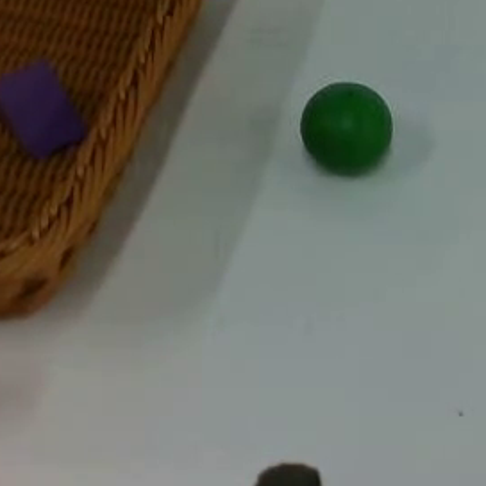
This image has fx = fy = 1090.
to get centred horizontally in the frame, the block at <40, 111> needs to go right.
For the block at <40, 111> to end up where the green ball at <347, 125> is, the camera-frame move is 14.6 centimeters to the right, 0.7 centimeters down and 0.8 centimeters back.
